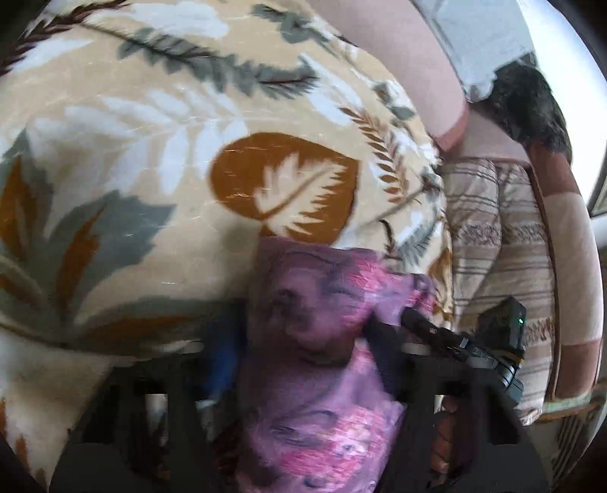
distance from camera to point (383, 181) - 278 millimeters
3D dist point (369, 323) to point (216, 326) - 68 millimeters
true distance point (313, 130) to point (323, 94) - 70 millimeters
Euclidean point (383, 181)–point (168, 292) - 270 millimeters
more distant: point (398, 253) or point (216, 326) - point (398, 253)
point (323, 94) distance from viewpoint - 223 millimeters
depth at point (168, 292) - 98 millimeters
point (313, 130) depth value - 199 millimeters
